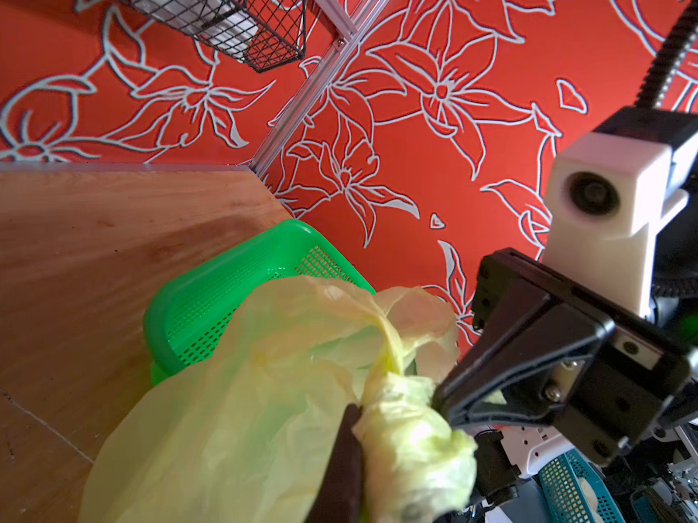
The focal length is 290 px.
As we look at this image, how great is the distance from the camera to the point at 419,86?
64.0cm

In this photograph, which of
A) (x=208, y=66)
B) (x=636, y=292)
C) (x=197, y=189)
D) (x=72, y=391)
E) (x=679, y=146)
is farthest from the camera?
(x=197, y=189)

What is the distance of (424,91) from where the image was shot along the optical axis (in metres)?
0.640

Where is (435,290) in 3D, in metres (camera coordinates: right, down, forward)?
(0.226, 0.071, 0.747)

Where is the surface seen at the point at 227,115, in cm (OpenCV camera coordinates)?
(-24.1, -27.5, 59.8)

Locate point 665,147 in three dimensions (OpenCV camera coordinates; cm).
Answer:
(12.0, -4.0, 10.1)

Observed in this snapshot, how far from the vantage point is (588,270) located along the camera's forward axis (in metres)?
0.152

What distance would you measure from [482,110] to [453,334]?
0.607 meters

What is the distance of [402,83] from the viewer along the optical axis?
650 millimetres

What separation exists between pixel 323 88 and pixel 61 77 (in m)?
0.482

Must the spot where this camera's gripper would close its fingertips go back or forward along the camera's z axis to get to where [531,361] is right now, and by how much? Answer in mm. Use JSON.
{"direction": "forward", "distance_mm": 33}

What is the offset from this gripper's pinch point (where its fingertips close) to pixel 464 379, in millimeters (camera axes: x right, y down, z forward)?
(46, 3, 36)

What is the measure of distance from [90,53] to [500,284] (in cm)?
50.4

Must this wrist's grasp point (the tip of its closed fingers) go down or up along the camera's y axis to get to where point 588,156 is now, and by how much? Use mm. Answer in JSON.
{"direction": "up", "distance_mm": 88}

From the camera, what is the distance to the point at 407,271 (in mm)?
759

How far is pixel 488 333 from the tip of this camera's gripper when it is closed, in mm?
81

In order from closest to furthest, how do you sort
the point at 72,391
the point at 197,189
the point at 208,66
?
1. the point at 72,391
2. the point at 208,66
3. the point at 197,189

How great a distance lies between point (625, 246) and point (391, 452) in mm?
142

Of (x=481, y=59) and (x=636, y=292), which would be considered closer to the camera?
(x=636, y=292)

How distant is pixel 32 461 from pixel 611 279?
41.5cm

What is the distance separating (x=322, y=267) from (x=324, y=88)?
425 millimetres

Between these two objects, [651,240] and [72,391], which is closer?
[651,240]

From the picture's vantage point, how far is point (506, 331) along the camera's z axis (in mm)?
141

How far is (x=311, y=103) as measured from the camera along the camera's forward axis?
28.37 inches

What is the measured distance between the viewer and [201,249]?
1.623ft

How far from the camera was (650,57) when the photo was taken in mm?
495
